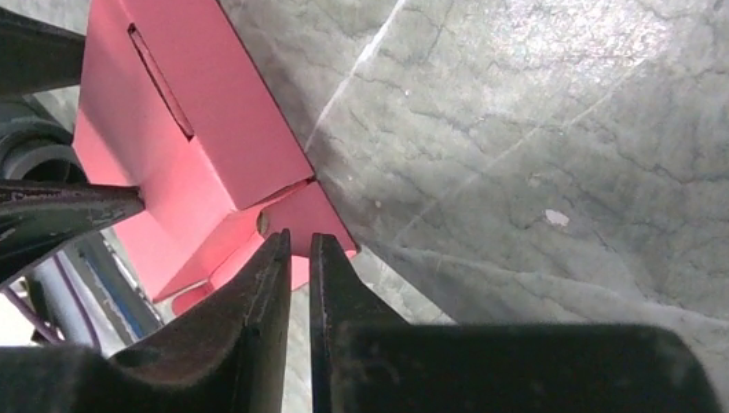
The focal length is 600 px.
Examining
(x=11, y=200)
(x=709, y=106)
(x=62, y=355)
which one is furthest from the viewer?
(x=11, y=200)

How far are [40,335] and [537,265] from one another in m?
0.786

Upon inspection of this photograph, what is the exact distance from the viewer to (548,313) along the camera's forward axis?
4.65 inches

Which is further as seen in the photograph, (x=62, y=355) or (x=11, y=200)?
(x=11, y=200)

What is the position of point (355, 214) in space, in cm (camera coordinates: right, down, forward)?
(-0.3, 0.2, 15.4)

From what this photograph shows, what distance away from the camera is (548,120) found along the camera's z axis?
0.327 feet

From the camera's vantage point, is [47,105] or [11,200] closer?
[11,200]

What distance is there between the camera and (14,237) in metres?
0.190

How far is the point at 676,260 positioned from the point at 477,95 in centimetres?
4.1

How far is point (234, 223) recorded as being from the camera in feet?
0.537

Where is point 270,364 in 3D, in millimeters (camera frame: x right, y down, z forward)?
(-15, 25, 97)

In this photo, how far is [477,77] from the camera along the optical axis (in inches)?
4.20

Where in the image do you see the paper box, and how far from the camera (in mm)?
(172,117), 158 mm

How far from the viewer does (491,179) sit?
0.114 m

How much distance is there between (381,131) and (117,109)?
10.3 cm

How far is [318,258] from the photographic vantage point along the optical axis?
0.119 meters

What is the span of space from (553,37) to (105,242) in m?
0.379

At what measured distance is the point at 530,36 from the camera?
0.313ft
